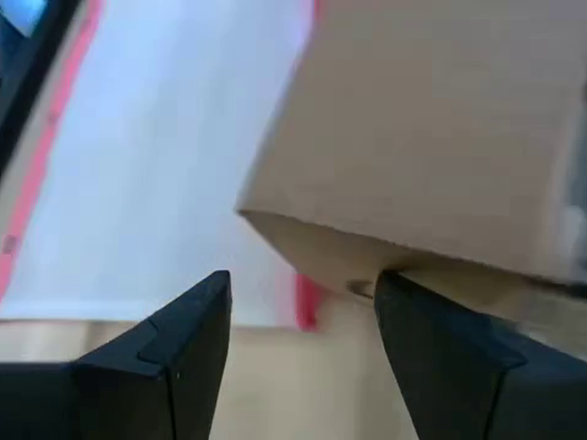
- Left or right of the gripper: the box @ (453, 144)? Tell me briefly.
- Hmm, right.
- Depth reading at the box? Tell me briefly.
- 0.093 m, roughly.
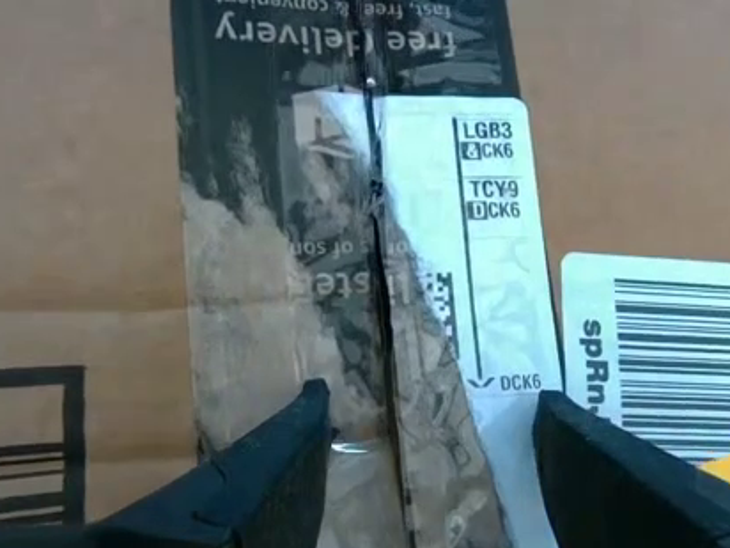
- Left or right of the gripper: the white barcode label? Tell me briefly.
- Hmm, right.
- Depth reading at the white barcode label? Tell me briefly.
- 0.115 m, roughly.
